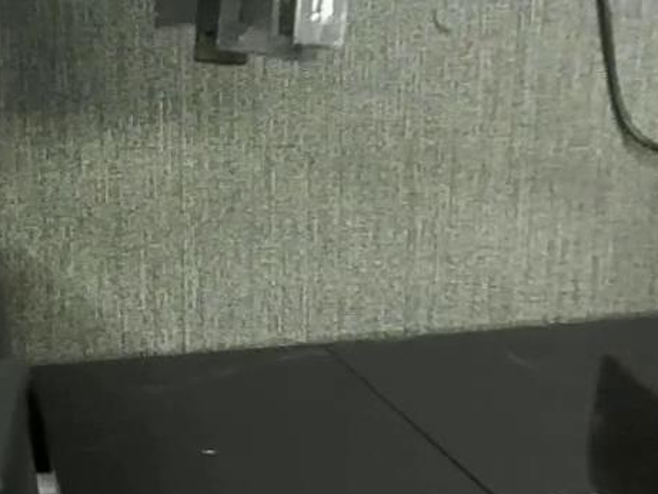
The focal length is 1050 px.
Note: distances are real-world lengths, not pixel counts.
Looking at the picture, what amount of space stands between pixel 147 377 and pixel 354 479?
0.324 meters

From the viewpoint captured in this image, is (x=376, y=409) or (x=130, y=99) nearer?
(x=376, y=409)

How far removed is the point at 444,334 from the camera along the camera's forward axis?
1.205 m

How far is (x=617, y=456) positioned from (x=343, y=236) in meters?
1.061

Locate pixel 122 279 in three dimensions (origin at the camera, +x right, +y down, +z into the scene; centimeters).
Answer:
(-23.2, 3.6, 116.0)

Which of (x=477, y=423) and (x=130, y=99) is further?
(x=130, y=99)

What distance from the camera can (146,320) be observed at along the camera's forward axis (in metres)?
1.179

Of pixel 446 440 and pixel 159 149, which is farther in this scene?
pixel 159 149

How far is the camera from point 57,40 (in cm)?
108.5

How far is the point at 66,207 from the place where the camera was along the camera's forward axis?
1125 millimetres

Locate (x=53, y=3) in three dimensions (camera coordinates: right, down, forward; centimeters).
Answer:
(-28.7, -25.7, 107.6)

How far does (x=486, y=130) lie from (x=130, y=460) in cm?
60.3

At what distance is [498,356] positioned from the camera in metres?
1.136

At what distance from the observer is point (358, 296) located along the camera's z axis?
4.083 ft

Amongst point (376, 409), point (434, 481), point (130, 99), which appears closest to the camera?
point (434, 481)

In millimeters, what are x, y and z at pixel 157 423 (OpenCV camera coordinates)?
(-154, 160, 933)

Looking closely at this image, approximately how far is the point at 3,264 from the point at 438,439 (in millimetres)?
518

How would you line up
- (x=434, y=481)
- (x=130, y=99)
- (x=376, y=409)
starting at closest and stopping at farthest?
(x=434, y=481), (x=376, y=409), (x=130, y=99)

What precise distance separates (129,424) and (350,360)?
0.269 meters

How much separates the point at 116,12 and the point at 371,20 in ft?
0.916

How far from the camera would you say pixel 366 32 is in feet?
3.872

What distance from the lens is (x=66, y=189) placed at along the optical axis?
3.677ft

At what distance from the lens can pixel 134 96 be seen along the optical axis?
1.122m
